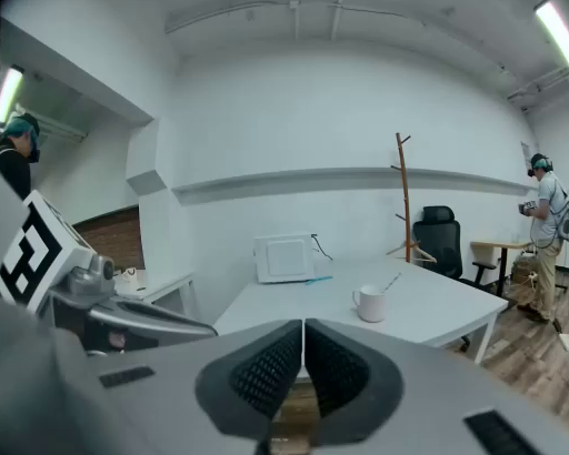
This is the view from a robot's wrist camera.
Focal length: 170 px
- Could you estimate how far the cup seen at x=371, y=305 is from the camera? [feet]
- 1.3 feet
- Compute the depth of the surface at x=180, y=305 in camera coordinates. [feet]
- 4.3 feet
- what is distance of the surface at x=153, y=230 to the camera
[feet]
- 4.4 feet
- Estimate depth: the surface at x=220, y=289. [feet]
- 4.7 feet
